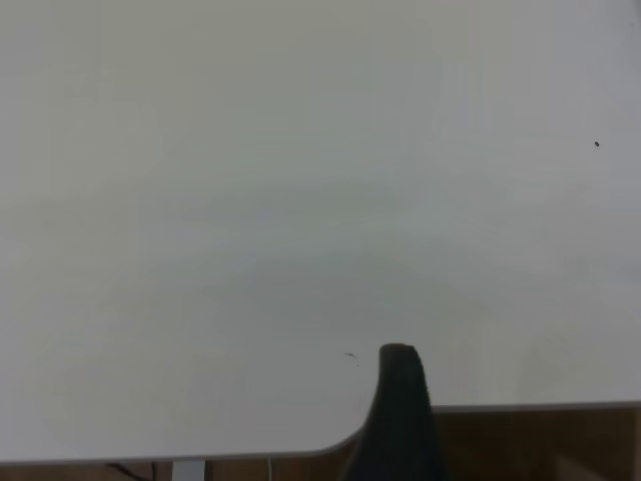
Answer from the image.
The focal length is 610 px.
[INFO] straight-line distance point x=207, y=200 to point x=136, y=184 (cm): 6
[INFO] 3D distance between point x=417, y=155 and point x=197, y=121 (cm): 18
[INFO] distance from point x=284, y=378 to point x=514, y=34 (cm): 36
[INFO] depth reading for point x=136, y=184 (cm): 48
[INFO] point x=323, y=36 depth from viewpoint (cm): 55
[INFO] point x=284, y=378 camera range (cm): 39
